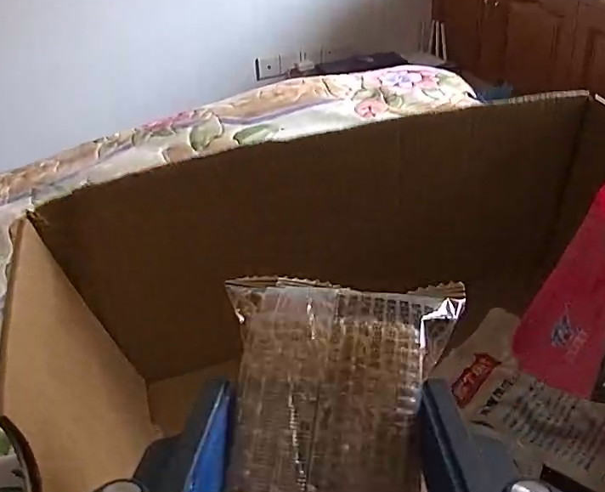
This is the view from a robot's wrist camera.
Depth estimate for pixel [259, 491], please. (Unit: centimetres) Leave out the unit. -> 9.7
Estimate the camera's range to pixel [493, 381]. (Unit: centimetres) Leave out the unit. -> 25.1
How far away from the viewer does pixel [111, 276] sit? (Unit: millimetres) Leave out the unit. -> 227
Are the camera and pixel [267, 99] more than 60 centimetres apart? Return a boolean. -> True
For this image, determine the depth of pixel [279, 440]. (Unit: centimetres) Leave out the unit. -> 10.2
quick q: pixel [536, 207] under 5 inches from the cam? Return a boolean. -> False
